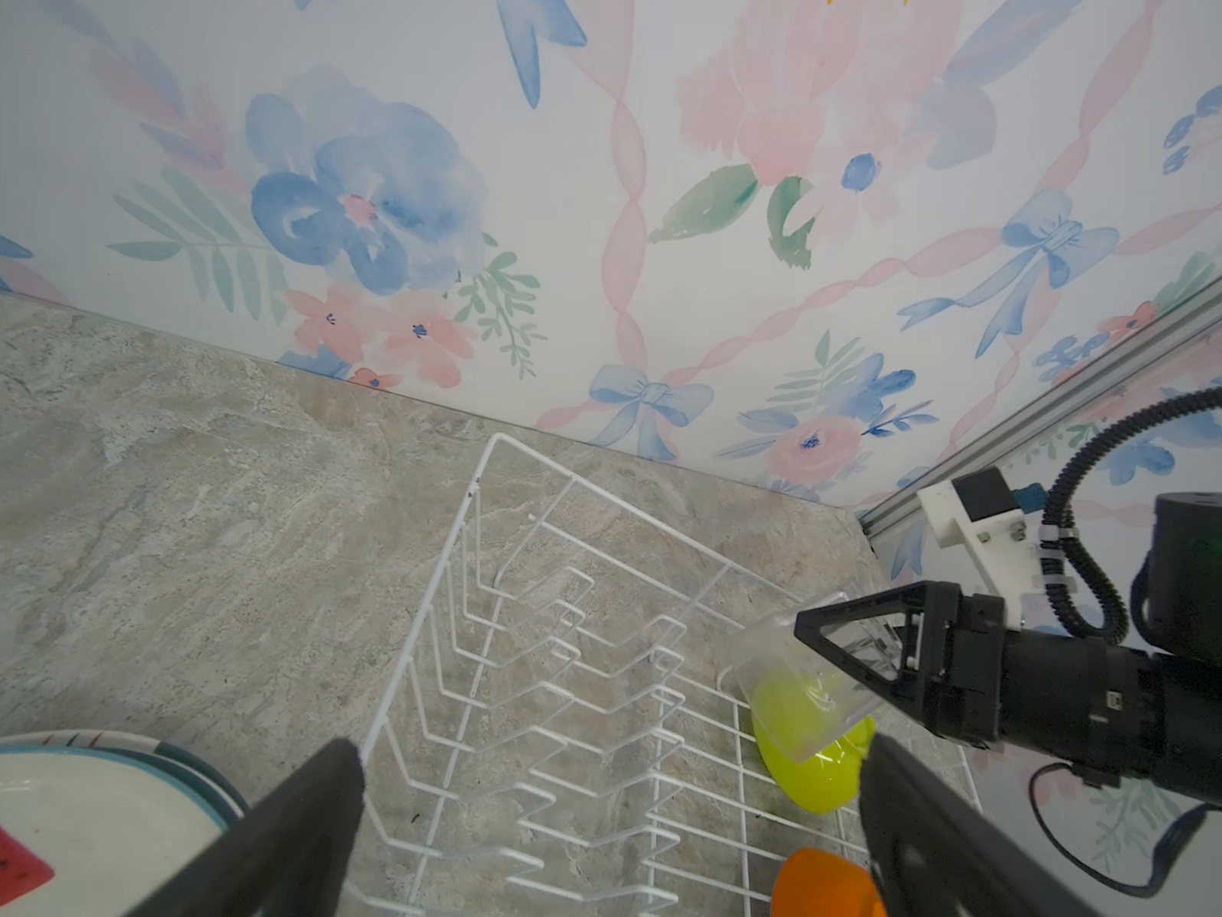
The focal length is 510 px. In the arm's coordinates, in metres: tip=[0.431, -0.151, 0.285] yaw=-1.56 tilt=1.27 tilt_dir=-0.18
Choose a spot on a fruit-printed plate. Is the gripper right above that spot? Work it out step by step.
Fruit-printed plate: at (25, 832)
Where the gripper would land: (340, 912)
Error right in the picture ≈ -0.132 m
Error up in the picture ≈ 0.017 m
Picture right, in the arm's axes = (cos(yaw), sin(yaw)) = (cos(-1.56), sin(-1.56)) = (0.011, -1.000)
Picture up, in the arm's axes = (-sin(yaw), cos(yaw)) = (1.000, 0.011)
Move = error right · picture right + error up · picture up = -0.132 · (0.011, -1.000) + 0.017 · (1.000, 0.011) = (0.016, 0.132) m
Goal = tip + move = (0.431, -0.151) + (0.016, 0.132) = (0.447, -0.019) m
Distance to move = √(0.016² + 0.132²) = 0.133 m
Lined up (within 0.02 m)? 0.133 ≥ 0.02, so no
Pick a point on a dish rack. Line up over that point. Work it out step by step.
Dish rack: at (565, 772)
Where the gripper would land: (340, 912)
Error right in the picture ≈ 0.125 m
Error up in the picture ≈ 0.076 m
Picture right, in the arm's axes = (cos(yaw), sin(yaw)) = (cos(-1.56), sin(-1.56)) = (0.011, -1.000)
Picture up, in the arm's axes = (-sin(yaw), cos(yaw)) = (1.000, 0.011)
Move = error right · picture right + error up · picture up = 0.125 · (0.011, -1.000) + 0.076 · (1.000, 0.011) = (0.077, -0.124) m
Goal = tip + move = (0.431, -0.151) + (0.077, -0.124) = (0.508, -0.275) m
Distance to move = √(0.077² + (-0.124)²) = 0.146 m
Already lined up (within 0.02 m)? 0.146 ≥ 0.02, so no
